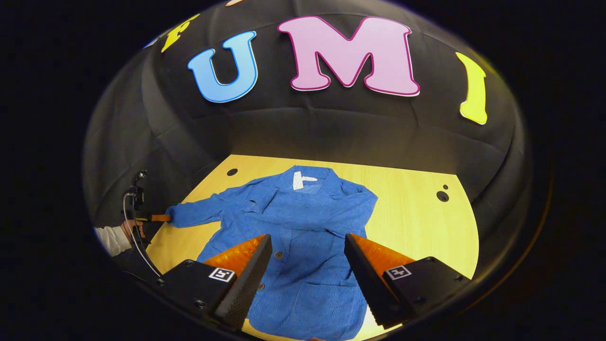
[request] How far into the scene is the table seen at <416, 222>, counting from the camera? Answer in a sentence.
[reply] Its depth is about 31.9 cm.
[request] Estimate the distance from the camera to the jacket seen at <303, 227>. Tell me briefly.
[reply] About 37.3 cm from the camera.
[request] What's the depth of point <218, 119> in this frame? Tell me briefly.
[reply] Depth: 54.5 cm.
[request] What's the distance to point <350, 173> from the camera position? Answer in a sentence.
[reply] That's 53.9 cm.
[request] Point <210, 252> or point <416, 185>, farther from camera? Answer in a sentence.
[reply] It's point <416, 185>.
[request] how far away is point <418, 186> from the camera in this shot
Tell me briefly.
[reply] Roughly 42.5 cm from the viewpoint.
